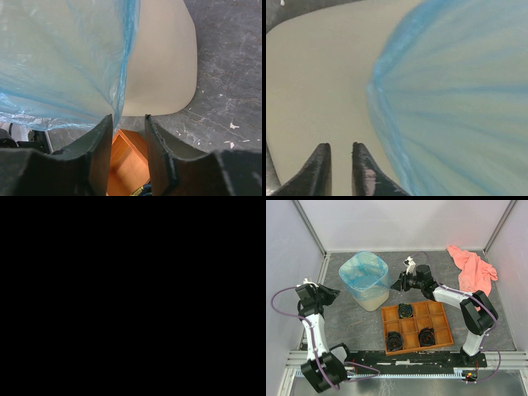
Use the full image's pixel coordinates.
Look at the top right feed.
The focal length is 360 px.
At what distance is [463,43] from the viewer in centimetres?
17.1

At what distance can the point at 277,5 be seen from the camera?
308 millimetres

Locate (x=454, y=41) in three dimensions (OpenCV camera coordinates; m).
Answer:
(0.026, -0.026, 0.173)

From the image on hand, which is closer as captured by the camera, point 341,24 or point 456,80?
point 456,80

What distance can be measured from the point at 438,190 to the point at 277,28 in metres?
0.186

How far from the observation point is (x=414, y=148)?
0.603ft

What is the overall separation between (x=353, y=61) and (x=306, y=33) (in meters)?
0.059

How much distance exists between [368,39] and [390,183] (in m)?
0.123

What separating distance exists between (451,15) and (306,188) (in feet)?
0.378

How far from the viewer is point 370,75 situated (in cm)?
19.8

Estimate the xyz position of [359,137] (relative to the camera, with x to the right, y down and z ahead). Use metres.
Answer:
(-0.023, 0.024, 0.212)

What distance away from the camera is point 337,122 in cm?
22.5

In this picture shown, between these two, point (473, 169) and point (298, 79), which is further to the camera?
point (298, 79)

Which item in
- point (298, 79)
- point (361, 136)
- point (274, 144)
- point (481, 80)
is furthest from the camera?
point (274, 144)

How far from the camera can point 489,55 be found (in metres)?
0.166

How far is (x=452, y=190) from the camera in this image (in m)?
0.173

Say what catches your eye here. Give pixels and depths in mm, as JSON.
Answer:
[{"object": "bin wall", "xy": [320, 71], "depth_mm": 230}]

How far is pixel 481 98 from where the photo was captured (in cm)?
16.7
